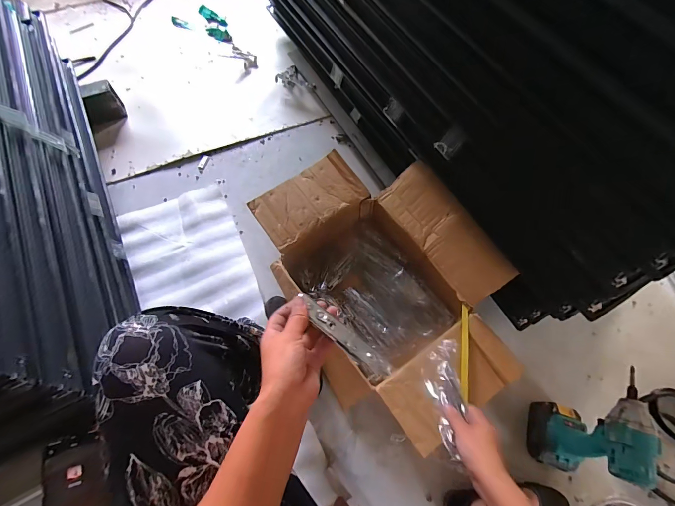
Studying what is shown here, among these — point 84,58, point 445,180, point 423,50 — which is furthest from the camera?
point 84,58

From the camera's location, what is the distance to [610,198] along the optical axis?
43.7 centimetres

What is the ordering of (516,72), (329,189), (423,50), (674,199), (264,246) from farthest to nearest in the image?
(264,246), (329,189), (423,50), (516,72), (674,199)

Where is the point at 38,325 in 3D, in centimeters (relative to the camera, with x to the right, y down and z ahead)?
(-37.3, 9.1, 40.7)

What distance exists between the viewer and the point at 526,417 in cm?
76.3

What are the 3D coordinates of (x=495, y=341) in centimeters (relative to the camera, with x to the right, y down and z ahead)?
(31.9, 17.9, 65.7)

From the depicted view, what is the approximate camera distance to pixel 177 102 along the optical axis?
1.080 m

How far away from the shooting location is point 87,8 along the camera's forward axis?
4.227ft

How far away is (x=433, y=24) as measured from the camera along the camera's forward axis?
560mm

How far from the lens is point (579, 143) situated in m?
0.447

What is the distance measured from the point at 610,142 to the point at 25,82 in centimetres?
103.3

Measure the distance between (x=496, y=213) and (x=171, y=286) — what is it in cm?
78.5

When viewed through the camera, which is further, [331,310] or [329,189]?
[329,189]

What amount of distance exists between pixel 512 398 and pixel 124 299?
35.47 inches

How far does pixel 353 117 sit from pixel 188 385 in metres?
0.911

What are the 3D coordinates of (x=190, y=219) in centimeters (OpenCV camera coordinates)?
(-41.3, -9.5, 91.4)

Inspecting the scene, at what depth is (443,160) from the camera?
0.662 meters

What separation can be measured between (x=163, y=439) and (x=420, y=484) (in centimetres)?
61.7

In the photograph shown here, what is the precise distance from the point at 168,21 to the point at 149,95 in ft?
1.310

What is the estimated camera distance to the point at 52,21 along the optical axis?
125.0cm

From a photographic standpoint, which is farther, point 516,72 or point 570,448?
point 570,448

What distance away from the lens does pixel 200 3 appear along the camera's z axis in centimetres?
131.4

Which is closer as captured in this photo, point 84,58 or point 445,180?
point 445,180
